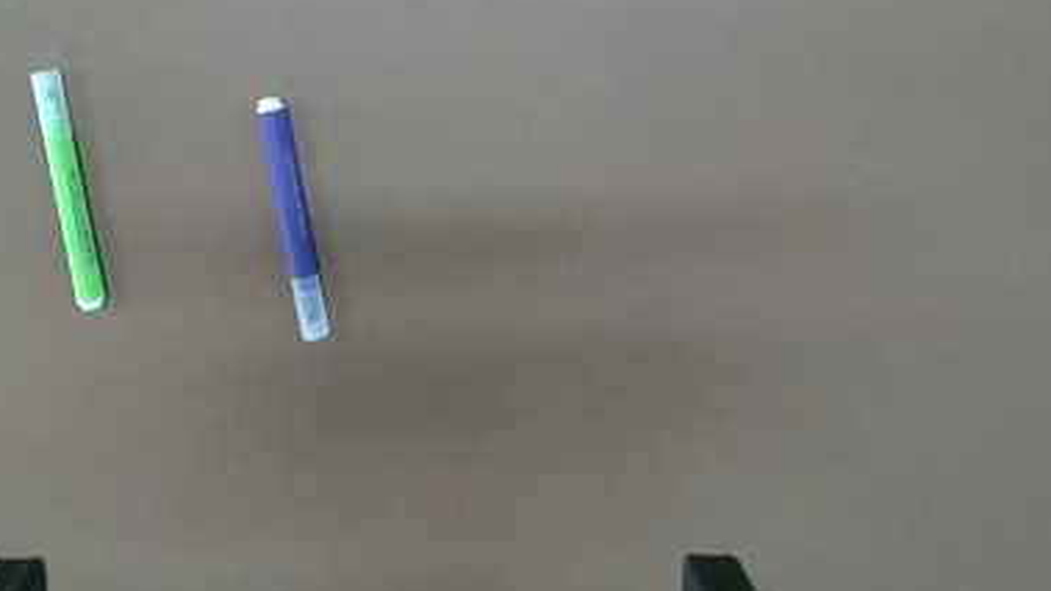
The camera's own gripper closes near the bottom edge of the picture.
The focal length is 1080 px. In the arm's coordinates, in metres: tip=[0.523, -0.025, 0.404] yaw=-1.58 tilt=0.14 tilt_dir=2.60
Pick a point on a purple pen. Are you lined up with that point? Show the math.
Purple pen: pixel (289, 215)
Going straight down, the gripper lands at: (472, 129)
Offset right in the picture ≈ -0.099 m
Offset up in the picture ≈ -0.045 m
Picture right, in the arm's axes = (cos(yaw), sin(yaw)) = (cos(-1.58), sin(-1.58)) = (-0.009, -1.000)
Picture up, in the arm's axes = (-sin(yaw), cos(yaw)) = (1.000, -0.009)
Move = offset right · picture right + offset up · picture up = -0.099 · (-0.009, -1.000) + (-0.045) · (1.000, -0.009) = (-0.044, 0.099) m
Target = tip + move = (0.523, -0.025) + (-0.044, 0.099) = (0.479, 0.074) m
Distance to move = √((-0.044)² + 0.099²) = 0.108 m
Lined up (within 0.02 m)? 0.108 ≥ 0.02, so no
